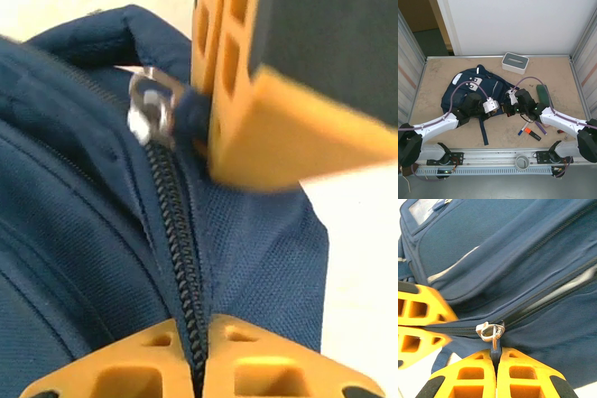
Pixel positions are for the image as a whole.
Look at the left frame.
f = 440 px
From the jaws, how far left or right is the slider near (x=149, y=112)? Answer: left by 1.0 cm
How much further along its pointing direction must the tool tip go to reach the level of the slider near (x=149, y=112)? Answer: 1.8 cm
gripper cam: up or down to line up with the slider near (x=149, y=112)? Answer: up
